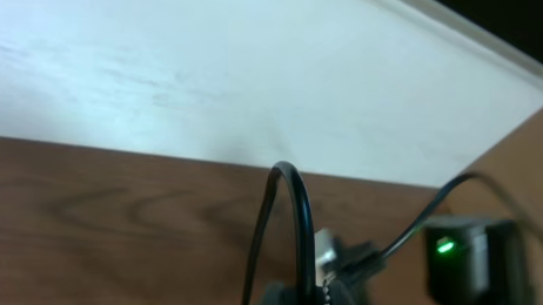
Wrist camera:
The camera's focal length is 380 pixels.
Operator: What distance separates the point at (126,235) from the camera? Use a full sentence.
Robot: The estimated depth of the point at (126,235) from the camera is 51.4 centimeters.
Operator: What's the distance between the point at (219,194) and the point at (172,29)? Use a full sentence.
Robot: The actual distance between the point at (219,194) and the point at (172,29) is close to 27.6 centimeters.
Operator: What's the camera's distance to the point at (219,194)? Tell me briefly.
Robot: The depth of the point at (219,194) is 63.3 centimeters.
